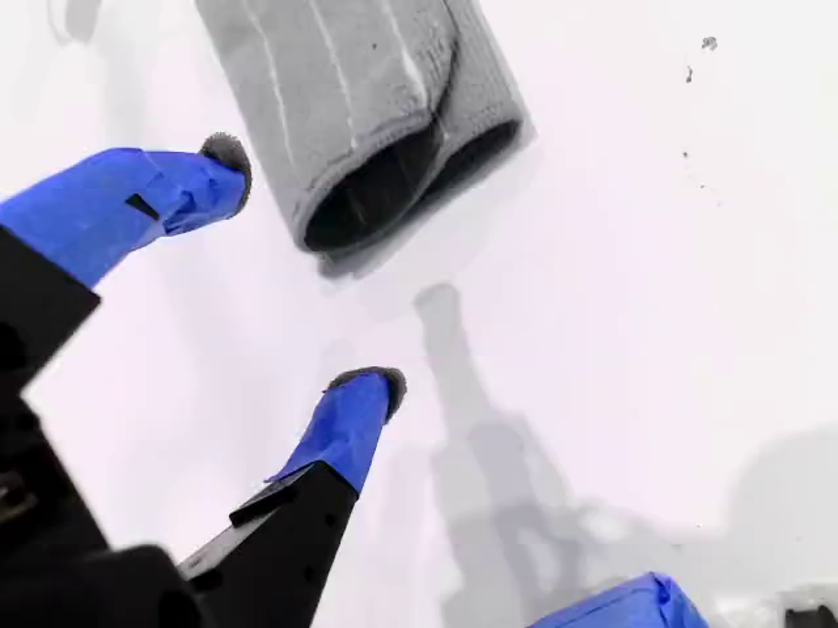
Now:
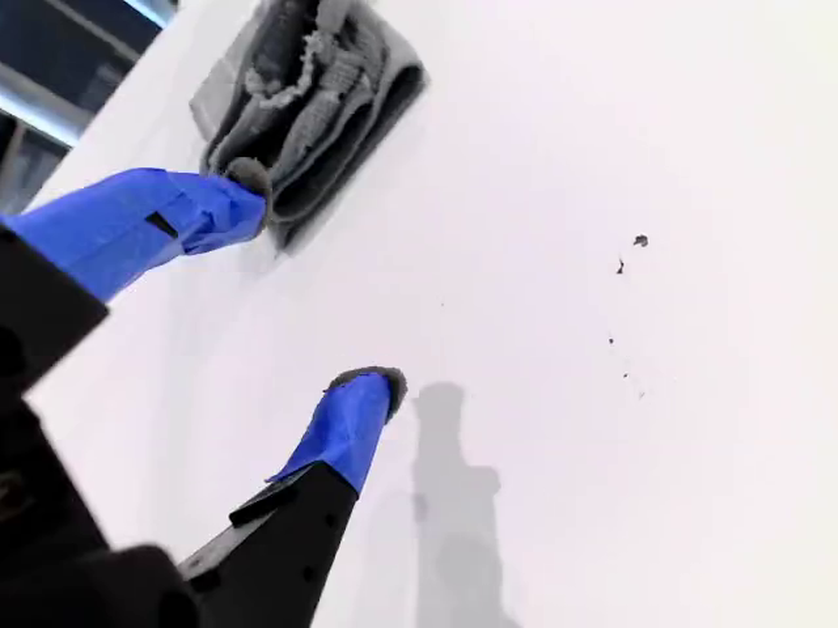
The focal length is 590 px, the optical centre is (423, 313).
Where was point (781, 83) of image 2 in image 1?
out of view
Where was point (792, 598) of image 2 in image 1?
out of view
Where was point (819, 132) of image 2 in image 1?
out of view
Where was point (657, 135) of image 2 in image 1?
out of view
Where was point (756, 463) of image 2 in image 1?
out of view
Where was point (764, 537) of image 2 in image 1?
out of view
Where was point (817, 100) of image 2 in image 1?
out of view
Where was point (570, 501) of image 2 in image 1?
[693, 342]
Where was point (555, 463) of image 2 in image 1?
[677, 312]
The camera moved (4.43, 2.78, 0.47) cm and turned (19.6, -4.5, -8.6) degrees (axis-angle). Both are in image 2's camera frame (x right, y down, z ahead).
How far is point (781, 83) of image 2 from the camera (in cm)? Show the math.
In image 1: out of view, so can't triangulate
Estimated depth ≈ 13.4 cm
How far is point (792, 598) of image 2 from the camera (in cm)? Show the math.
In image 1: out of view, so can't triangulate
Estimated depth ≈ 10.6 cm
